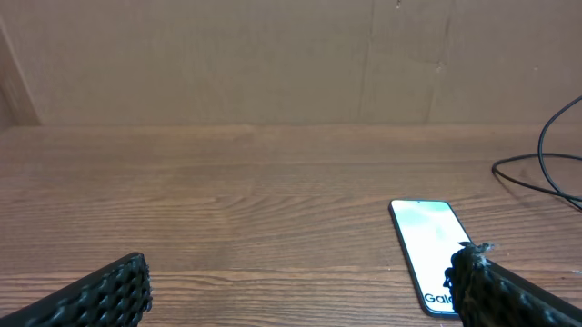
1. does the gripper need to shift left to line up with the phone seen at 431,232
nope
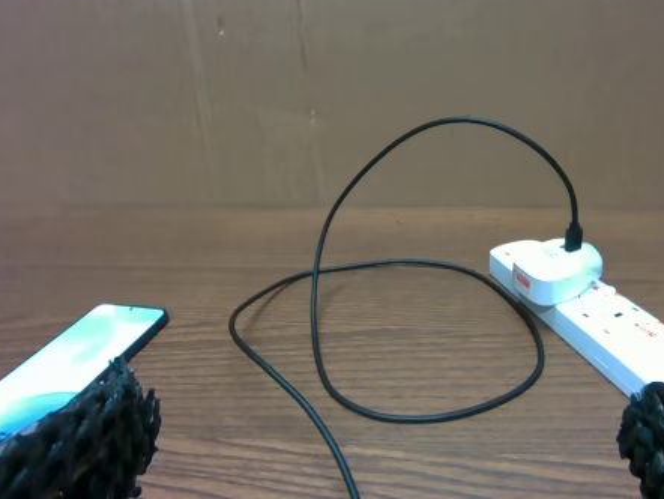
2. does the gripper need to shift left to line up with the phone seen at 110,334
yep
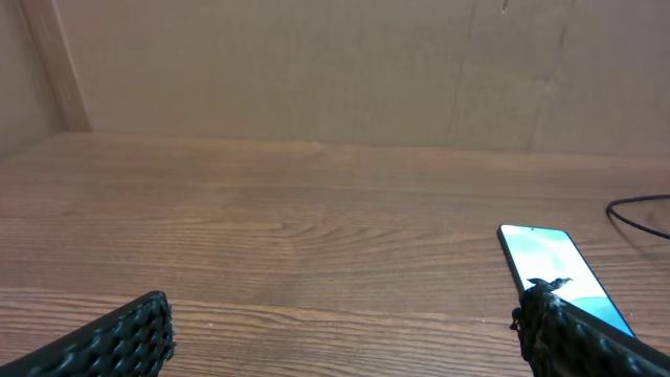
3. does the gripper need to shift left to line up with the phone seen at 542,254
nope
